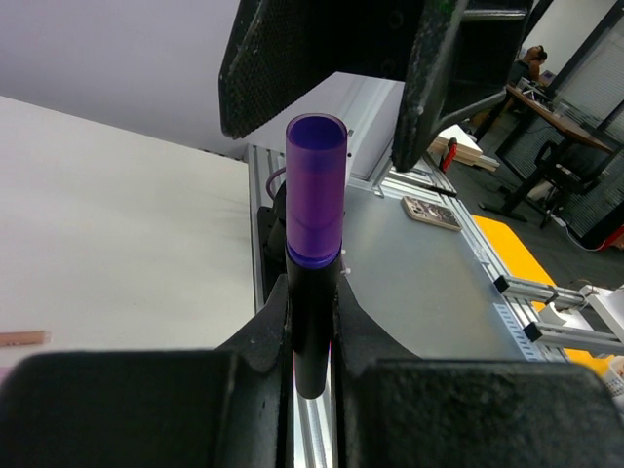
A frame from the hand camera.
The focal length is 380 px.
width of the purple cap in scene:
0.014 metres
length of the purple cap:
0.041 metres
